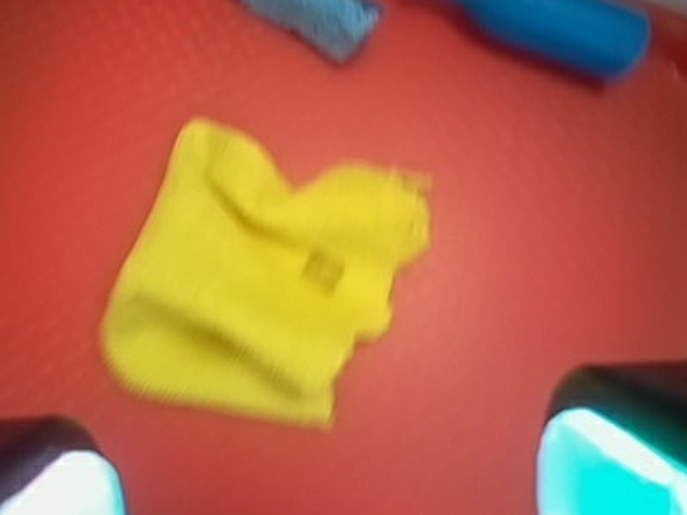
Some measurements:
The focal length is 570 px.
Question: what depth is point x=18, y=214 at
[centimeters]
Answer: 23.3 cm

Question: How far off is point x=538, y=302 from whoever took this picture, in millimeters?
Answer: 253 mm

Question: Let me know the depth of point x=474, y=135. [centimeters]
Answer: 26.1 cm

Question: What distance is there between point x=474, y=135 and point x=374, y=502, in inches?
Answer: 6.5 in

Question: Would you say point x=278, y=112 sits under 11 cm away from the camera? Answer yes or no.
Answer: no

